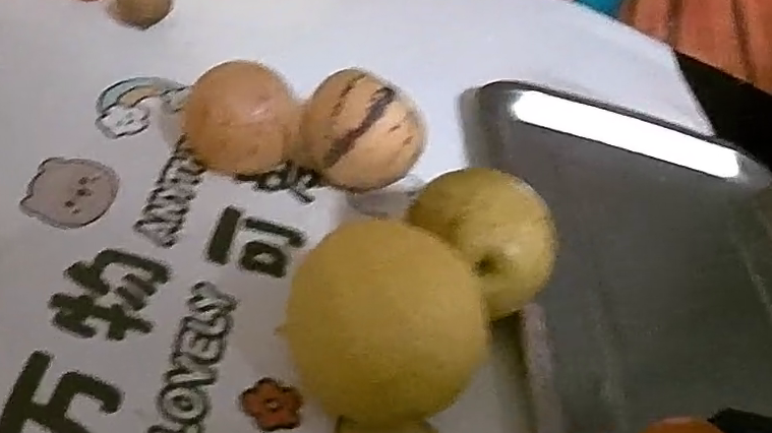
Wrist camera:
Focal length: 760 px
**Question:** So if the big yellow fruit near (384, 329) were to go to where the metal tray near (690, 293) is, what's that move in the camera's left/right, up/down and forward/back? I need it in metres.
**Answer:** 0.147 m right, 0.012 m up, 0.137 m forward

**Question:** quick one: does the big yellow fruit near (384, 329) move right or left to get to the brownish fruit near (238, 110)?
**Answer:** left

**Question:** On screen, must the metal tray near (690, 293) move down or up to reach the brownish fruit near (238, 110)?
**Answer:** up

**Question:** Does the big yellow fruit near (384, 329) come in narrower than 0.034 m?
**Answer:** no

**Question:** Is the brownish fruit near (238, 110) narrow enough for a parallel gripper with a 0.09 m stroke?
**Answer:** yes

